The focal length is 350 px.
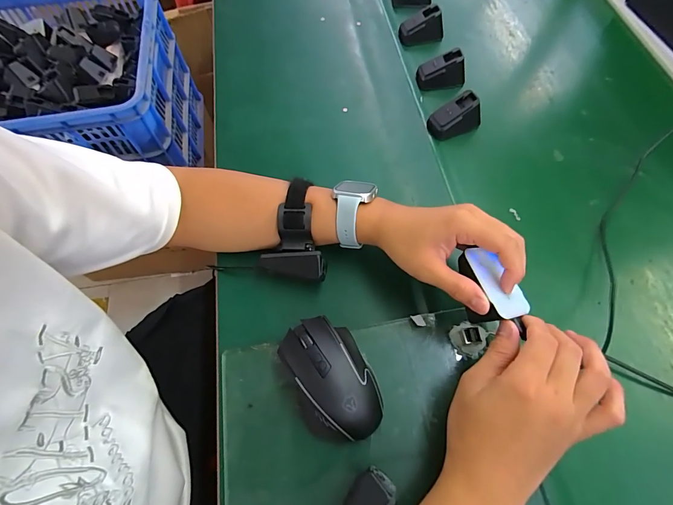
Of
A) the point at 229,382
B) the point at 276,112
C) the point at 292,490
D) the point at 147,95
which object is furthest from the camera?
the point at 147,95

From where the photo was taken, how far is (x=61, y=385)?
0.283 m

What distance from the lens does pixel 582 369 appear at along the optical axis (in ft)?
0.860

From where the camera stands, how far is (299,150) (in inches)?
19.22

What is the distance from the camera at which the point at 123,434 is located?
1.097 ft

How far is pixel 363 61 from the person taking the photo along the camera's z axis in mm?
557

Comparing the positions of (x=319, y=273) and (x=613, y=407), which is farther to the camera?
(x=319, y=273)

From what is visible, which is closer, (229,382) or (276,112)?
(229,382)

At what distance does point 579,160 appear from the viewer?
0.467 meters

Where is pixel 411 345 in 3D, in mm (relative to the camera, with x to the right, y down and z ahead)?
(77, 96, 360)

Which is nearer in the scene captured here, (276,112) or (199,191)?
(199,191)

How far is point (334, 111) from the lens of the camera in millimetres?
513

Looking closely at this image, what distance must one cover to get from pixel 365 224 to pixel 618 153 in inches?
14.75

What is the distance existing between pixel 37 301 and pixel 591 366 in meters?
0.415

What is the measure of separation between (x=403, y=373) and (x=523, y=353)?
12.1 centimetres

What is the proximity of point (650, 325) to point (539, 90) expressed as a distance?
35.8cm

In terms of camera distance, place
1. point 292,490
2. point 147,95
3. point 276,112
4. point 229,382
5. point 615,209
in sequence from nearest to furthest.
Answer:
point 292,490
point 229,382
point 615,209
point 276,112
point 147,95

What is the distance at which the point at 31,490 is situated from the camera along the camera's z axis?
0.245 m

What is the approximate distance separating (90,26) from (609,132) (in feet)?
3.208

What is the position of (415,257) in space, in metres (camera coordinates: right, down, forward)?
(0.072, 0.005, 0.317)

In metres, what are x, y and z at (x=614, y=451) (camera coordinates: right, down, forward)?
(0.258, 0.185, 0.325)

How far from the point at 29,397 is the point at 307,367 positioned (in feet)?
0.669

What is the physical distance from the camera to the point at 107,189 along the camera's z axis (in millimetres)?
297
